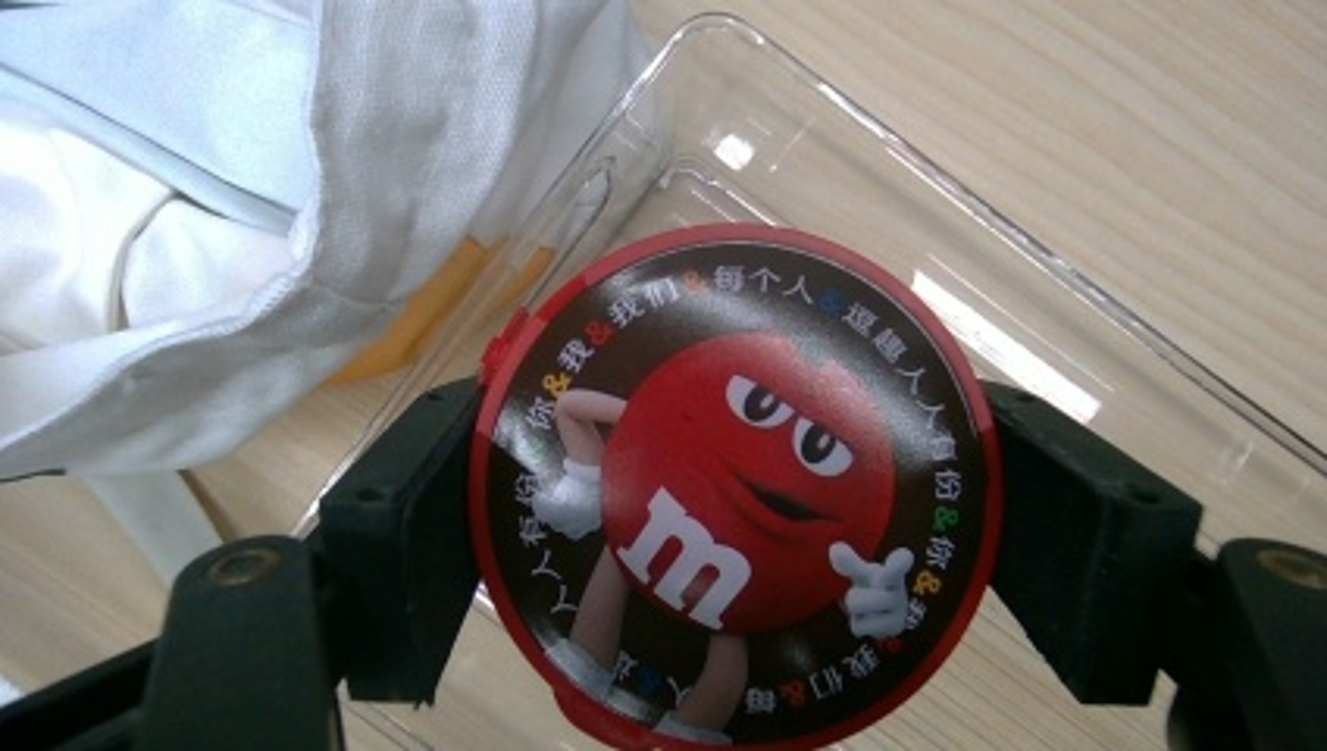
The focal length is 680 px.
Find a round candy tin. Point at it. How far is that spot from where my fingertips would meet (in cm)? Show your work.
Where the fingertips would meet: pixel (716, 414), depth ≈ 11.2 cm
Round candy tin: pixel (733, 461), depth ≈ 7.3 cm
Forward = object depth - fingertip depth = 7.3 - 11.2 = -3.9 cm
Right of the fingertips ≈ -0.1 cm
Down from the fingertips ≈ 0.3 cm
Total distance = √(forward² + right² + down²) = √((-3.9)² + (-0.1)² + 0.3²) = 3.9 cm
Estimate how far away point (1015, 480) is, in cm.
7.9
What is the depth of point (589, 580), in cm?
7.4
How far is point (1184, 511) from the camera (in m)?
0.063
